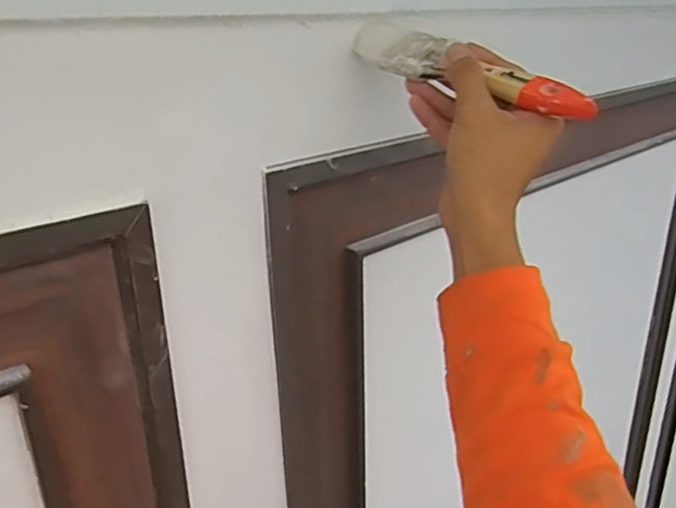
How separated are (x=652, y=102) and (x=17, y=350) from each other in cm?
92.6

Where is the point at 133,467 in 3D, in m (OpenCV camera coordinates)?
(-0.152, 0.159, 0.448)

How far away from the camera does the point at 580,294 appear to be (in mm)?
1157

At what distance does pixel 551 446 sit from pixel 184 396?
265 mm

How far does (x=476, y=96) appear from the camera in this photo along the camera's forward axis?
39.6cm

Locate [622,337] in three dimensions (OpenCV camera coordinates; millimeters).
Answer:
(550, 161, 1164)

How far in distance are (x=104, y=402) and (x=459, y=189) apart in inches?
11.25

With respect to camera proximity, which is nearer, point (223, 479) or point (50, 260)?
point (50, 260)

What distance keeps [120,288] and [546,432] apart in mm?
282

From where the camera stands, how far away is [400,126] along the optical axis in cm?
55.0

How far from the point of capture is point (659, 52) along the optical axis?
90.2 centimetres

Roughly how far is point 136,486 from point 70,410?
0.282 ft

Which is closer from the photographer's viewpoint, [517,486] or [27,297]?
[517,486]

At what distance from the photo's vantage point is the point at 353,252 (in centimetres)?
54.7

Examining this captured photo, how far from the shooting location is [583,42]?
2.468 ft

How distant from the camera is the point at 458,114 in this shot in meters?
0.401

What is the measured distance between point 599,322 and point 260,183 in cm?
92.0

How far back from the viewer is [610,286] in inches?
44.75

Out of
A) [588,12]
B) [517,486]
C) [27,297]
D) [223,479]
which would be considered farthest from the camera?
[588,12]

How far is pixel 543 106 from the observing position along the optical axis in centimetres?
38.9

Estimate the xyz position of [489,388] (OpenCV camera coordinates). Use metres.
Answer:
(0.089, 0.079, 0.353)

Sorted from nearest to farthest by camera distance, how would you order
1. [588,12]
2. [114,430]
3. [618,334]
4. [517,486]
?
[517,486], [114,430], [588,12], [618,334]

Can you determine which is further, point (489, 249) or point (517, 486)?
point (489, 249)
